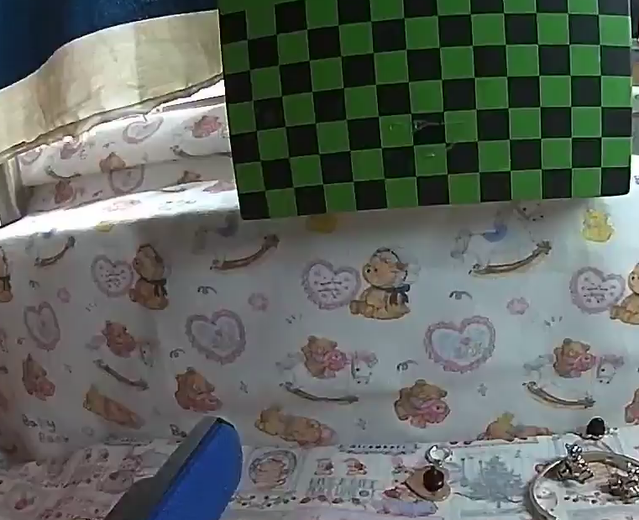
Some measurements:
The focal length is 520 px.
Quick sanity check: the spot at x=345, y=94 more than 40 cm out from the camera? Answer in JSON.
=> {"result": false}
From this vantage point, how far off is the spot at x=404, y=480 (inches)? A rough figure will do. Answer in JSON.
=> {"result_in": 10}
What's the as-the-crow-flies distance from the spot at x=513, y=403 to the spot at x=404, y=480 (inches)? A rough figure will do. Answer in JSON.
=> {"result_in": 3}
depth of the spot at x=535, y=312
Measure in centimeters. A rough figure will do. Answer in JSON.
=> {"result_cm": 24}
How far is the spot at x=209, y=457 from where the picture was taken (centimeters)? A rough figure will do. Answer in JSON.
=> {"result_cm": 10}
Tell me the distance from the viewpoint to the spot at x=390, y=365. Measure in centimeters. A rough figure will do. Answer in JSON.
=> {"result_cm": 26}
